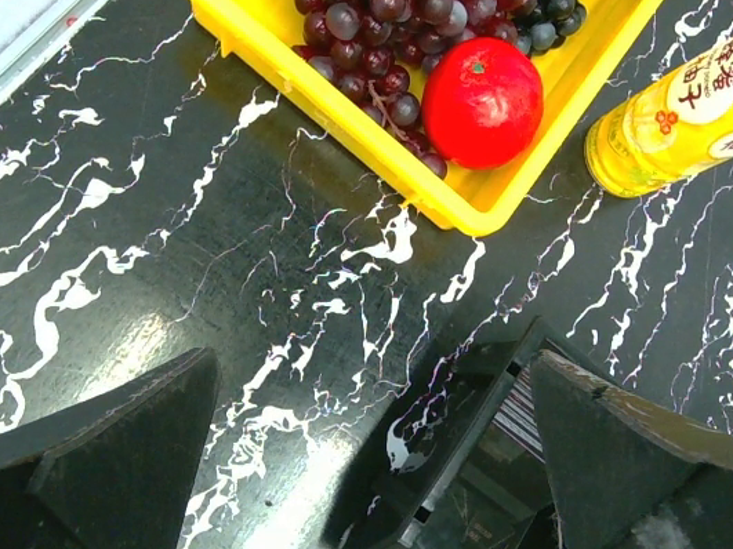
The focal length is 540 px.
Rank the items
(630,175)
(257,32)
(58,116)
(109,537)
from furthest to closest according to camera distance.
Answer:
(630,175) → (58,116) → (257,32) → (109,537)

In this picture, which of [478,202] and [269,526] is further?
[478,202]

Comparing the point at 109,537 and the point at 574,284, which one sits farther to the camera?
the point at 574,284

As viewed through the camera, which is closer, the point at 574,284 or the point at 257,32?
the point at 257,32

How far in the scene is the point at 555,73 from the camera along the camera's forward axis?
40.9 centimetres

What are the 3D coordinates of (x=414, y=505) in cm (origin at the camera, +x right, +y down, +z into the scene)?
(2.4, 11.7, 26.8)

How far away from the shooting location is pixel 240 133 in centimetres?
35.2

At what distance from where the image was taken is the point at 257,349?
33.3cm

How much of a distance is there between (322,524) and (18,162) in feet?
0.924

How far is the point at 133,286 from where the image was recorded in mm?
322

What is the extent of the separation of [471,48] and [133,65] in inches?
8.25

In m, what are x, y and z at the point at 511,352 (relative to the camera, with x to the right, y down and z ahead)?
(0.083, 0.045, 0.304)

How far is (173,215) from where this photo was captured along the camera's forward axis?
1.095 ft

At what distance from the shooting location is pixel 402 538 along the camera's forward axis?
259 mm

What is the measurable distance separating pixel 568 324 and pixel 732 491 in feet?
1.120

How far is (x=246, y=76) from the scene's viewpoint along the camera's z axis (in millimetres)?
358

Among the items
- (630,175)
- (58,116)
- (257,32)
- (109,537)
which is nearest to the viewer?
(109,537)

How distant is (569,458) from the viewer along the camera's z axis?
115 millimetres

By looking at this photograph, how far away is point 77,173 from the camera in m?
0.324

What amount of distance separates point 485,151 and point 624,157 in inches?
4.67

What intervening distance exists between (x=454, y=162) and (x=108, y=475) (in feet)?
0.967

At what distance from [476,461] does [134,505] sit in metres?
0.275

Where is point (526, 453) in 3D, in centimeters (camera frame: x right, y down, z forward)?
(9.8, 11.0, 32.5)
